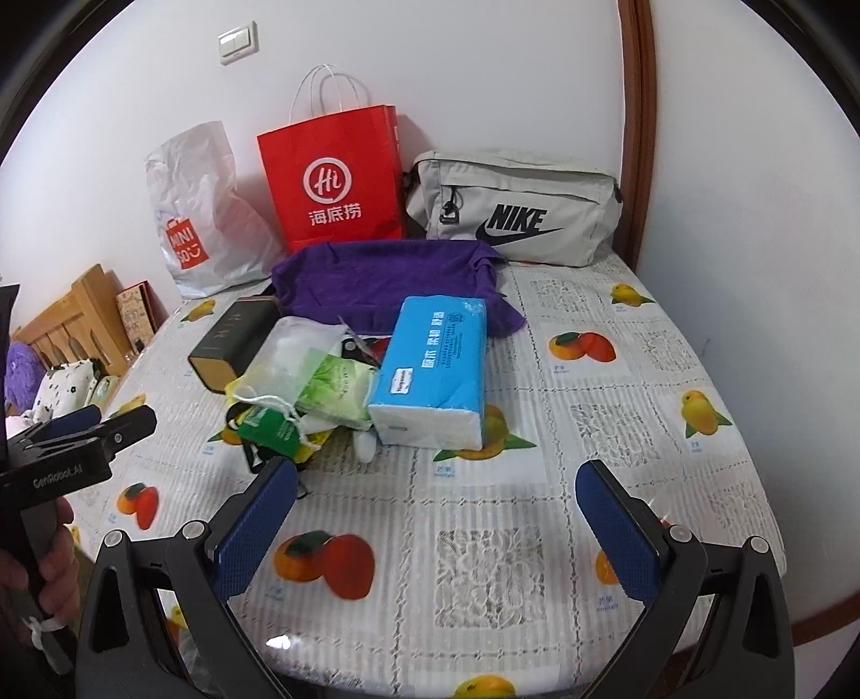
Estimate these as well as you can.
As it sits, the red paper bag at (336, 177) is 26.1 cm tall.
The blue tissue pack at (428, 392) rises 6.0 cm from the work surface.
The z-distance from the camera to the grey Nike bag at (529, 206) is 46.9 cm.
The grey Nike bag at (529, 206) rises 17.2 cm from the work surface.
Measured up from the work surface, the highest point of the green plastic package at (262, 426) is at 5.5 cm.
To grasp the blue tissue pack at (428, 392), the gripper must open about 8.7 cm.
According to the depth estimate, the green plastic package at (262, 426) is 24.5 cm from the camera.
